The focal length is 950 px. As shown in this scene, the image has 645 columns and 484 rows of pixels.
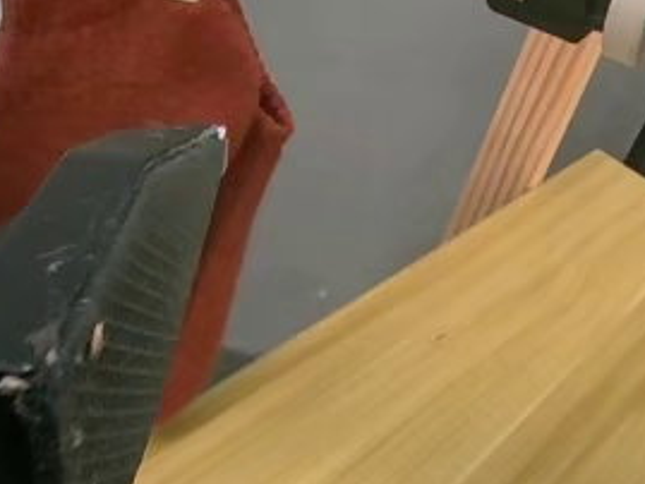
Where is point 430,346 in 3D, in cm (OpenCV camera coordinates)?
(6.1, 5.8, 53.1)

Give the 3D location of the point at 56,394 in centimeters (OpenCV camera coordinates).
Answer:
(-1.7, 1.0, 6.6)

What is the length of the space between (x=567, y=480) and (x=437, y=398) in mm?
78

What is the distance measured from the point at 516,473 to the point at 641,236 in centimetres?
26.3

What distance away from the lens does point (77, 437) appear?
7.0cm

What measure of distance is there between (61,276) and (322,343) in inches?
17.65

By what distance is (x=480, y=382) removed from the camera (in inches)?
20.38

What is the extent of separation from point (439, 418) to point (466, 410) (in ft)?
0.053

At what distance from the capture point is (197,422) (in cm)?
45.8

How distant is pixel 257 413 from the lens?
1.540 feet

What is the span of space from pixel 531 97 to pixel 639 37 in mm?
454

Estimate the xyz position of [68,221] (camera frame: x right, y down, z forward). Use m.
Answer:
(-0.019, -0.002, 0.076)

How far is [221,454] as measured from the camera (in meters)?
0.446

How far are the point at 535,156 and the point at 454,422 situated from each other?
26.5 cm

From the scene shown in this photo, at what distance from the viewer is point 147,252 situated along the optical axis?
3.17 inches

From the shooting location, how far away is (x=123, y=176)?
0.081 meters

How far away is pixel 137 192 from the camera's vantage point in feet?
0.262

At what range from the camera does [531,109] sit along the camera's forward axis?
0.666 m
